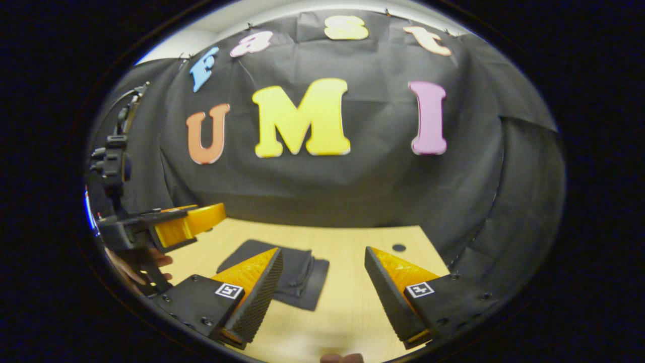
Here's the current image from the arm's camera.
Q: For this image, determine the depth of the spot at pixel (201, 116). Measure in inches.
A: roughly 19.6in
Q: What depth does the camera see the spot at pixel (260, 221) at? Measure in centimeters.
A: roughly 70.5cm
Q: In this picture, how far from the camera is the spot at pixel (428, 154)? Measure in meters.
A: roughly 0.480m
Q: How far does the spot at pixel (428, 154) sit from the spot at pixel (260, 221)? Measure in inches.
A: roughly 30.4in
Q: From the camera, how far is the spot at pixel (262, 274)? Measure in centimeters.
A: roughly 9.4cm
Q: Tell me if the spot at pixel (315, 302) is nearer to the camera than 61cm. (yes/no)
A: yes
